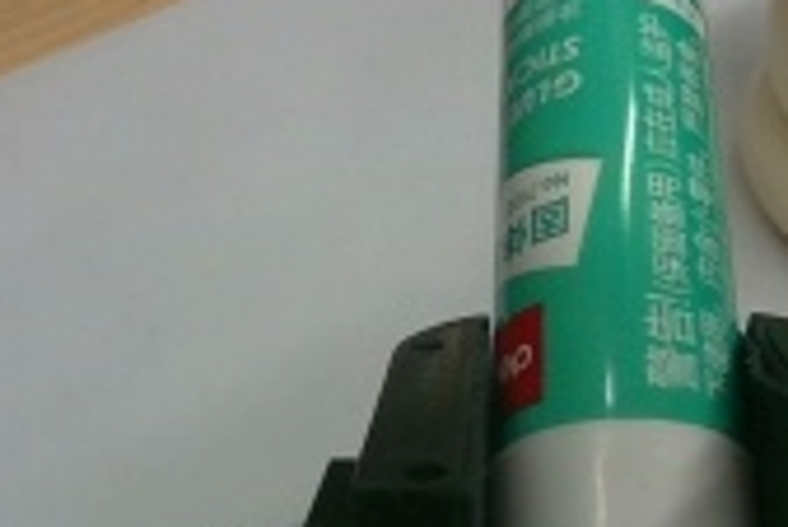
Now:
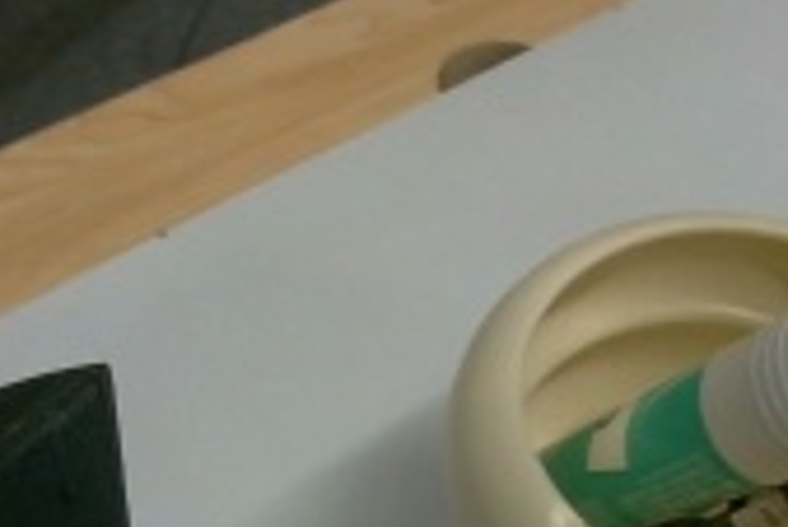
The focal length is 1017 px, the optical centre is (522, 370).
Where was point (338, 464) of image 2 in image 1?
hidden
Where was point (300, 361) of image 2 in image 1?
out of view
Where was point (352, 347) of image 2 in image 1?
out of view
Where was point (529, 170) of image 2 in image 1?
out of view
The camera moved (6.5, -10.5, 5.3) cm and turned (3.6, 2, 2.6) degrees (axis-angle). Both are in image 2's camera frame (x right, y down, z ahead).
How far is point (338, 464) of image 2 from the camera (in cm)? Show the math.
In image 1: hidden, so can't triangulate
Depth ≈ 27.7 cm
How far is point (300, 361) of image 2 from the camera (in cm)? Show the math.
In image 1: out of view, so can't triangulate
Depth ≈ 29.8 cm
